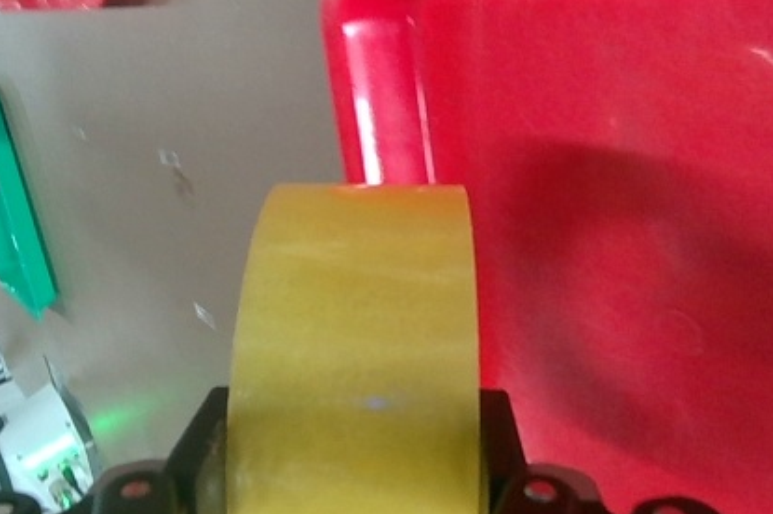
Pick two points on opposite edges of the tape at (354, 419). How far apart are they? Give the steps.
True span ≈ 4.7 cm
Edge pixels: (230, 398), (477, 398)
Span in the image = 477 − 230 = 247 px
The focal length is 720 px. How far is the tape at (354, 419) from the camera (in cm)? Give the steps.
Distance = focal length × true span ÷ span in the image = 720 × 4.7 ÷ 247 = 13.7 cm
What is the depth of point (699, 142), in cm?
20.9
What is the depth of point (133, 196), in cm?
61.5
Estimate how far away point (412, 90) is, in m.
0.29
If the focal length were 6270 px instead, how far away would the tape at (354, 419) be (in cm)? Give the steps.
Distance = focal length × true span ÷ span in the image = 6270 × 4.7 ÷ 247 = 119.3 cm
